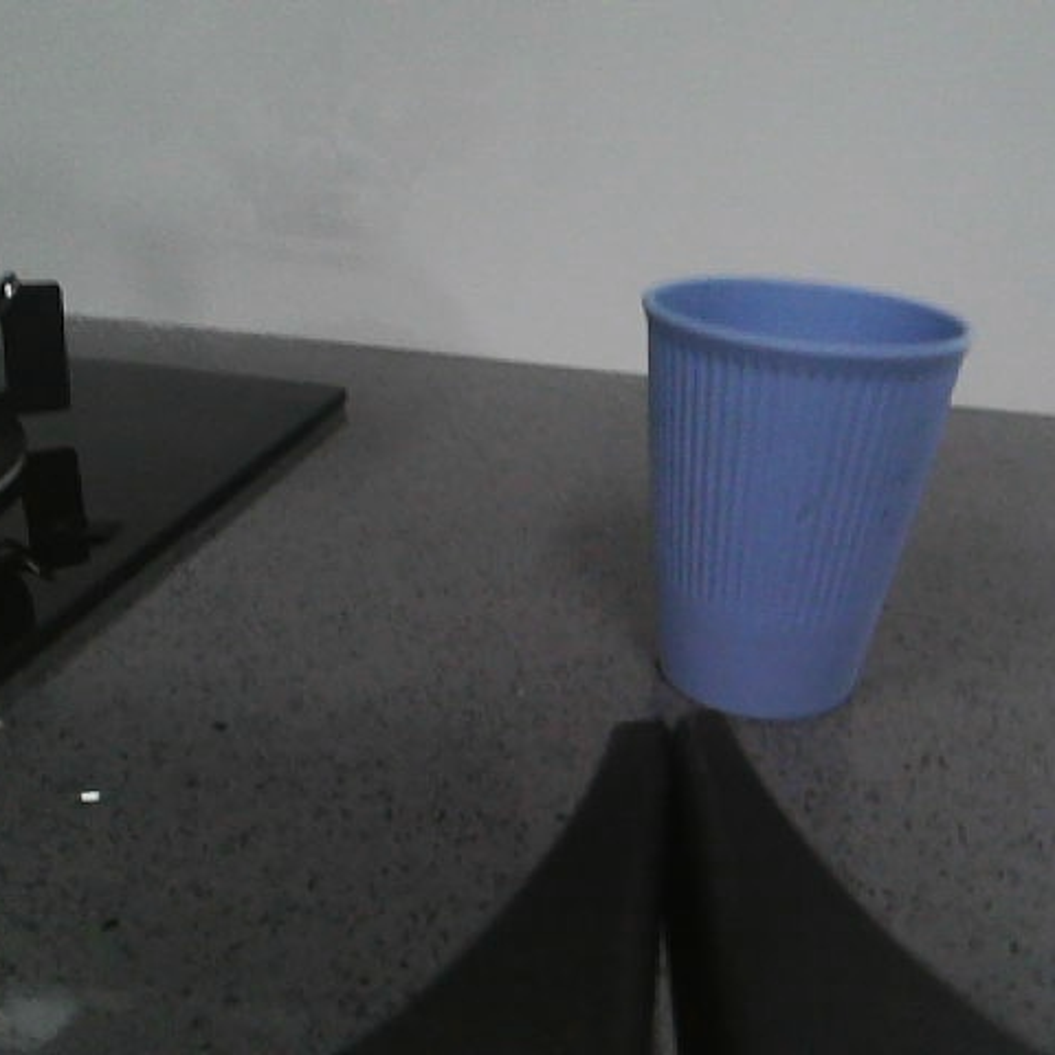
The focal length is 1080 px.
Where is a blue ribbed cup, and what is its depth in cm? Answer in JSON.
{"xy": [803, 495], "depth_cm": 24.3}
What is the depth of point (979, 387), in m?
0.588
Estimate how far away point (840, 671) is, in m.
0.278
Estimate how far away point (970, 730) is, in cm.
29.1
